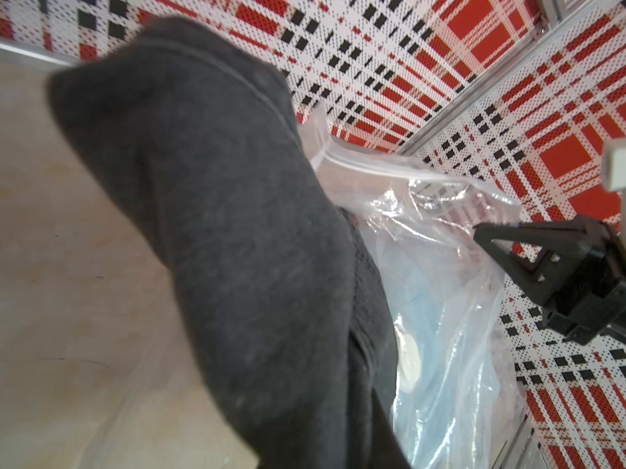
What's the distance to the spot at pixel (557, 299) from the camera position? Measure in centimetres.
about 21.1 centimeters
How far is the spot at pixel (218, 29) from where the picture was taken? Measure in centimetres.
about 42.2 centimeters
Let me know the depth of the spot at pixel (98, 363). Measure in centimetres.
about 26.2 centimeters
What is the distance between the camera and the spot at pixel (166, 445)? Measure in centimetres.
about 26.3 centimeters
